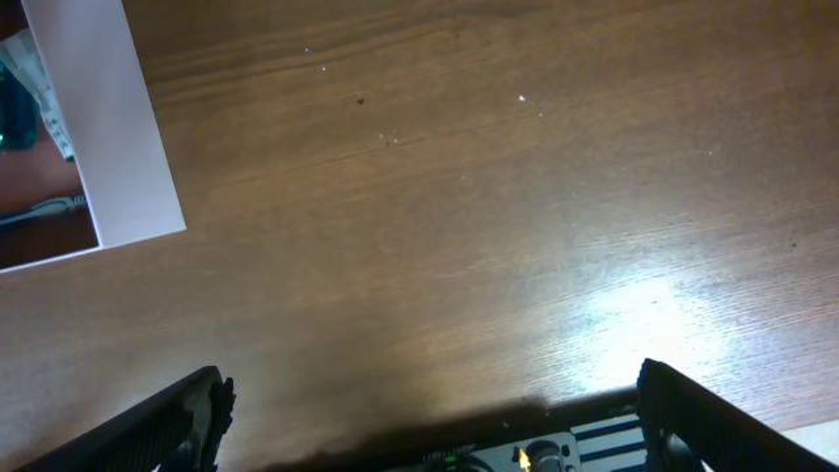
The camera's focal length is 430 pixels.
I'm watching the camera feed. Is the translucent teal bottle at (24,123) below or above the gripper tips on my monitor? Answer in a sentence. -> The translucent teal bottle at (24,123) appears above the gripper tips in the photo.
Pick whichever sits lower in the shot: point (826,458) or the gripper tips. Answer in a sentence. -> Point (826,458) is lower in the shot.
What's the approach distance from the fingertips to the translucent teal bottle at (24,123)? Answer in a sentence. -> To be level with the translucent teal bottle at (24,123), the gripper must still advance 24.3cm.
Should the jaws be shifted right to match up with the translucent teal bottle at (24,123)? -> no
